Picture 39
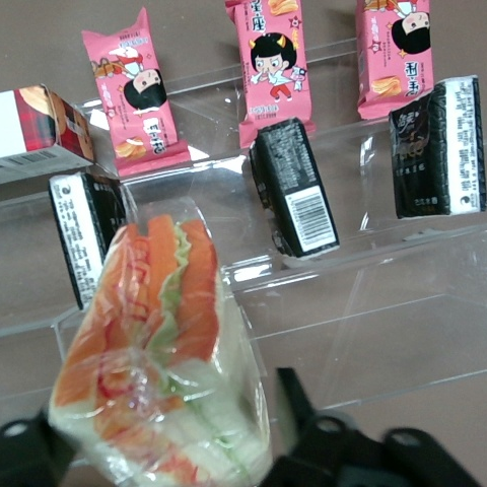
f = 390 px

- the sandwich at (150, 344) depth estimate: 111 mm.
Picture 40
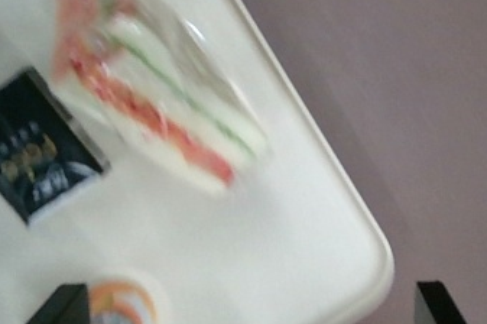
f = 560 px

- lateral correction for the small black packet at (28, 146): Left.
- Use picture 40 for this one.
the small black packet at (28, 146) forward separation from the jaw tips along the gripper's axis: 150 mm.
